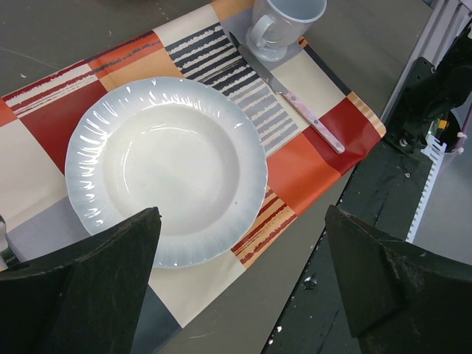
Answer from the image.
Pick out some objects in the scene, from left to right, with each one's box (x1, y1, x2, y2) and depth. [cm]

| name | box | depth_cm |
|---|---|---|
| checkered placemat | [0, 0, 386, 343] | 30.8 |
| white plate | [66, 77, 267, 268] | 34.2 |
| white mug | [246, 0, 327, 62] | 33.9 |

